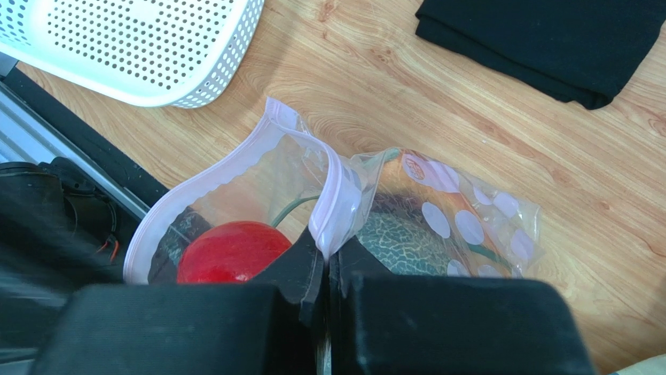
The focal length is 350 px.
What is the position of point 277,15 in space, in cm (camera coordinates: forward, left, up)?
(41.5, 6.8, 21.0)

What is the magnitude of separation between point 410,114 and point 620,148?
214 mm

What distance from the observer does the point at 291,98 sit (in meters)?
0.40

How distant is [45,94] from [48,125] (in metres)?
0.05

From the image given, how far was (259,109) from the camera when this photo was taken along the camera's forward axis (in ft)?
1.33

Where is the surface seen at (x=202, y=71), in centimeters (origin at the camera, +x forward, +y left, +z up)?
(32.4, 12.4, 11.1)

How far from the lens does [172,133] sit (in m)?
0.42

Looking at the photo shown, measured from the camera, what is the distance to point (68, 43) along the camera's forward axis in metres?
0.44

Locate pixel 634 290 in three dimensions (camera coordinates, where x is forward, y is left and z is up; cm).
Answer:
(33.8, -29.4, -10.1)

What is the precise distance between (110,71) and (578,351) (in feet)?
1.74

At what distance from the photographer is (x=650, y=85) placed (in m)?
0.35

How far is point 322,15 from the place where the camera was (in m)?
0.41

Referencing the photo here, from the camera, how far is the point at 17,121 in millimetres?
449

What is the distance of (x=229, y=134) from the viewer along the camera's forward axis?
0.41 metres

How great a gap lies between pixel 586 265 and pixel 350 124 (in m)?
0.28

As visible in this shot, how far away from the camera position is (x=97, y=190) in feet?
1.36

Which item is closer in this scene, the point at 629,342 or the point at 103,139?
the point at 629,342

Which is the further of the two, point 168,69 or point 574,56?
point 168,69

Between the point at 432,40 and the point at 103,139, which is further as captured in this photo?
the point at 103,139

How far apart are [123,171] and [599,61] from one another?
0.55 metres

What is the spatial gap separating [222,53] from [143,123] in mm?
172
